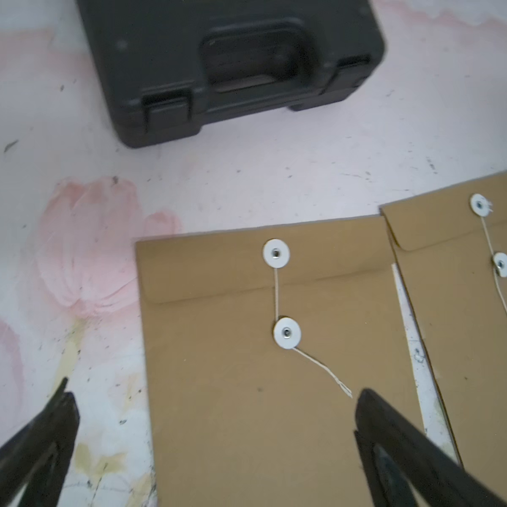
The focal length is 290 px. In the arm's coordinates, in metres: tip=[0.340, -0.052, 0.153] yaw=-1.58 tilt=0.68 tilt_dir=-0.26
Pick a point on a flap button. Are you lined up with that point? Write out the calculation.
Flap button: pixel (275, 253)
Going straight down, the gripper lands at: (183, 347)
Error right in the picture ≈ 0.080 m
Error up in the picture ≈ 0.074 m
Picture right, in the arm's axes = (cos(yaw), sin(yaw)) = (cos(-1.58), sin(-1.58)) = (-0.009, -1.000)
Picture up, in the arm's axes = (-sin(yaw), cos(yaw)) = (1.000, -0.009)
Move = error right × picture right + error up × picture up = 0.080 × (-0.009, -1.000) + 0.074 × (1.000, -0.009) = (0.073, -0.081) m
New position = tip + move = (0.340, -0.052) + (0.073, -0.081) = (0.413, -0.133) m
Distance to move = √(0.073² + (-0.081)²) = 0.109 m
Lined up (within 0.02 m)? 0.109 ≥ 0.02, so no
